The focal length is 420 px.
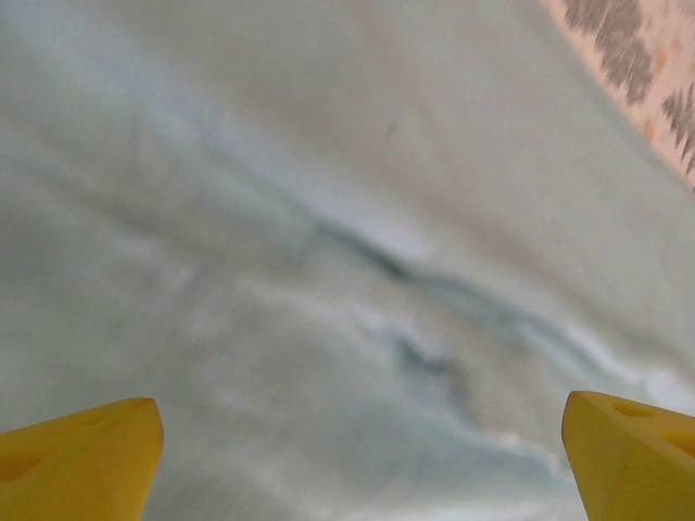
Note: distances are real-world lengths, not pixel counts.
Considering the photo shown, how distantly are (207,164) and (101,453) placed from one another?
112 millimetres

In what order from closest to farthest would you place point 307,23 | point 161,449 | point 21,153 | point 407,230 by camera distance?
point 161,449, point 21,153, point 307,23, point 407,230

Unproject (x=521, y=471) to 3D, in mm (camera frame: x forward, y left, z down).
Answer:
(246, -100, 124)

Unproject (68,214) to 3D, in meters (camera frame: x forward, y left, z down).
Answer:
(0.139, 0.094, -0.016)

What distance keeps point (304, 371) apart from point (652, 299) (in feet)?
0.92

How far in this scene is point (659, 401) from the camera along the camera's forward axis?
320 mm

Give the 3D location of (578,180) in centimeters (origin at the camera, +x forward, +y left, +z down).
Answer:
(26.9, -14.5, -5.2)

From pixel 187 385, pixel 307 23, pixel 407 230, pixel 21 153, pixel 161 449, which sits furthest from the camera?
pixel 407 230

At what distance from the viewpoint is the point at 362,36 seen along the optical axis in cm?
19.2

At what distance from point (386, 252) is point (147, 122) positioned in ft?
0.37

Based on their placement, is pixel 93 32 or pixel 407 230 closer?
pixel 93 32

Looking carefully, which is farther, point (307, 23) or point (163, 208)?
point (307, 23)

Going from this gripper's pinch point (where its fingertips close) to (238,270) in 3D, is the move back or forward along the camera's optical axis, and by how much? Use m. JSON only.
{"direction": "forward", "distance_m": 0.072}

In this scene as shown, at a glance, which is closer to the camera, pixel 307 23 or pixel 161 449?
pixel 161 449

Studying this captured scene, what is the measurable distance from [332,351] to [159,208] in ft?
0.30

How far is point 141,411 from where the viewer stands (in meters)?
0.09

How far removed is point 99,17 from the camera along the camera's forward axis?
142 millimetres

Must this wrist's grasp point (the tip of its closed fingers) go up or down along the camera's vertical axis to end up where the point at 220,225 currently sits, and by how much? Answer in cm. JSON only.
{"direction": "up", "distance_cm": 4.8}

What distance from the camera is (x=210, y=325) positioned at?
0.16 metres

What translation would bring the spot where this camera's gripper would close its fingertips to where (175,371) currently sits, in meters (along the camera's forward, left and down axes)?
(0.062, 0.067, 0.007)

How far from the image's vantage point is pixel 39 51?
0.14m

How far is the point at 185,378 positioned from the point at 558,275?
0.22 metres

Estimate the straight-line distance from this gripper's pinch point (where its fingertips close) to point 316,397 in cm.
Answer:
9.4

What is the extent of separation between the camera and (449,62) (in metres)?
0.22

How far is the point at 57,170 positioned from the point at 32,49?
0.127ft

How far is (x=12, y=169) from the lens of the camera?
13.2cm

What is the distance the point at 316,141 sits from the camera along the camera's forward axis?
0.18 metres
